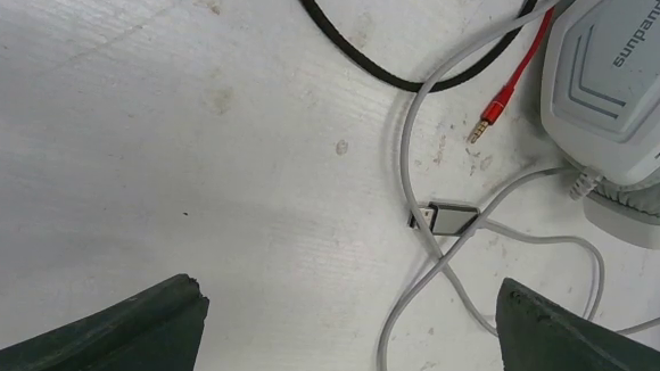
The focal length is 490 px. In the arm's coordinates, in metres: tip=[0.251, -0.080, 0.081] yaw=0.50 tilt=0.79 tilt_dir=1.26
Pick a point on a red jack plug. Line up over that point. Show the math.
Red jack plug: pixel (492, 113)
Spot straight below the gripper: (246, 217)
Error right in the picture ~ 0.141 m
Error up in the picture ~ 0.032 m
Picture right, in the arm's axes = (cos(yaw), sin(yaw)) = (cos(0.50), sin(0.50)) = (0.878, 0.479)
Picture up, in the arm's axes = (-sin(yaw), cos(yaw)) = (-0.479, 0.878)
Move = error right * picture right + error up * picture up = 0.141 * (0.878, 0.479) + 0.032 * (-0.479, 0.878) = (0.108, 0.096) m
Target = tip + move = (0.251, -0.080) + (0.108, 0.096) = (0.359, 0.016) m
Distance to move = sqrt(0.108**2 + 0.096**2) = 0.144 m
Lined up before the move (within 0.02 m)? 0.144 >= 0.02, so no
